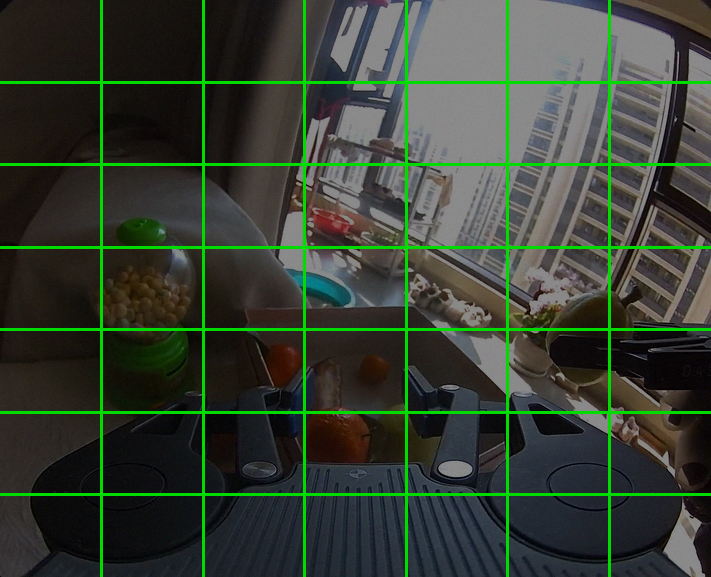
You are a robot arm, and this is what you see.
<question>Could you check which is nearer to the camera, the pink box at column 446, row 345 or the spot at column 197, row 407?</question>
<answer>The spot at column 197, row 407.</answer>
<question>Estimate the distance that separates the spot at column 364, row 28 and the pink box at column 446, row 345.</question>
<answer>321.9 centimetres.</answer>
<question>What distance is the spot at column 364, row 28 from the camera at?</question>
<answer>235.8 centimetres.</answer>
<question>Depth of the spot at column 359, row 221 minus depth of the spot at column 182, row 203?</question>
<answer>227.8 centimetres.</answer>
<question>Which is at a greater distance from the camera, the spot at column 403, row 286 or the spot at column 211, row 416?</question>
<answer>The spot at column 403, row 286.</answer>
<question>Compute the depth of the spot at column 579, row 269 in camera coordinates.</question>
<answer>174.5 centimetres.</answer>
